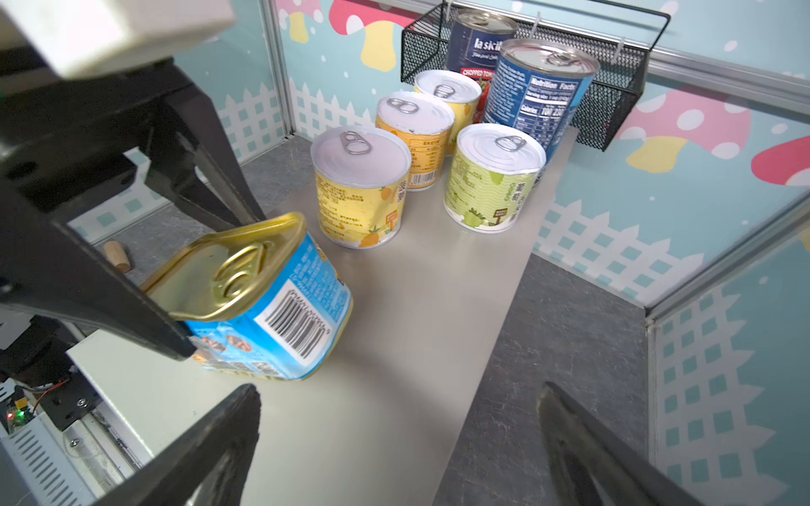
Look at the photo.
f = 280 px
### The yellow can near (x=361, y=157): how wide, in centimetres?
6.6 centimetres.

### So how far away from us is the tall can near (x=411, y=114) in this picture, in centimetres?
26.4 centimetres.

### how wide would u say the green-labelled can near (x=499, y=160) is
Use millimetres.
67 millimetres.

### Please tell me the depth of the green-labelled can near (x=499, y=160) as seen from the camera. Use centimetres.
23.0 centimetres.

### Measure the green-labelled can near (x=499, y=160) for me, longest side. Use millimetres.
94 millimetres.

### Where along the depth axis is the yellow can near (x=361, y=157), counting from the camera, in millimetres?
212 millimetres.

